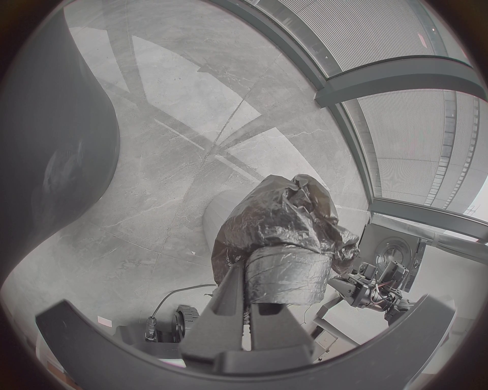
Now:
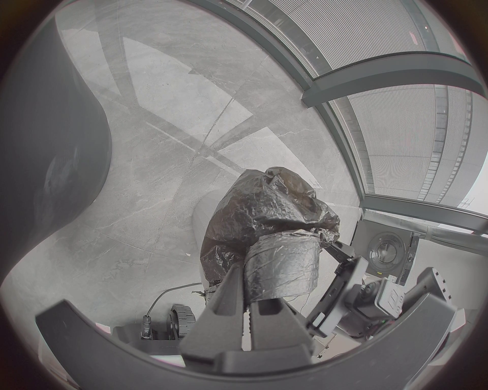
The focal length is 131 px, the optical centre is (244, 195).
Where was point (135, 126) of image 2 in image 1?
[145, 121]
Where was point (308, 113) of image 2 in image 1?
[322, 113]
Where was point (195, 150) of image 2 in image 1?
[206, 148]
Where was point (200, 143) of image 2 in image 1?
[211, 142]
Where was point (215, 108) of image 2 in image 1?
[228, 105]
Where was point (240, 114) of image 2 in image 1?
[254, 112]
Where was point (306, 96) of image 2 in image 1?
[320, 96]
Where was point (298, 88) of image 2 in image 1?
[311, 88]
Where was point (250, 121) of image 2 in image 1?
[264, 119]
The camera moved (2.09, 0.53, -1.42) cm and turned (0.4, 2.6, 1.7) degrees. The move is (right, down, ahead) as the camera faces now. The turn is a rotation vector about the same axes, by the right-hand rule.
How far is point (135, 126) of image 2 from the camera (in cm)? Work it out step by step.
In image 1: (145, 121)
Lens distortion: too large to triangulate
Estimated depth ≈ 25.2 cm
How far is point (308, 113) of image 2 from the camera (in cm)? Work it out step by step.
In image 1: (322, 113)
Lens distortion: too large to triangulate
Estimated depth ≈ 58.6 cm
